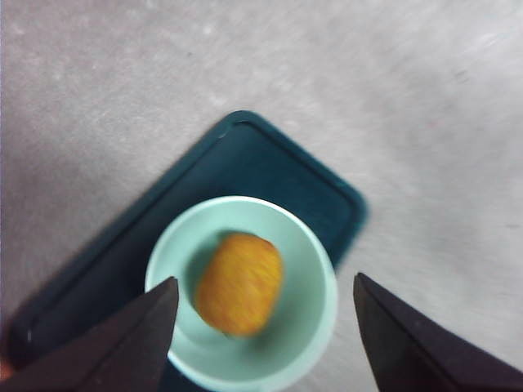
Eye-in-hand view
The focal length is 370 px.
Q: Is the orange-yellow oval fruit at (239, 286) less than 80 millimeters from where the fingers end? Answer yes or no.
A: no
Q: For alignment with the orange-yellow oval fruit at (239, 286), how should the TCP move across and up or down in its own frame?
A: left 21 millimeters; down 76 millimeters
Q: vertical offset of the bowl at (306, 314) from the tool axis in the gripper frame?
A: down 101 millimeters
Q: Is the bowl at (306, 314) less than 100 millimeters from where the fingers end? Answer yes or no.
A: no
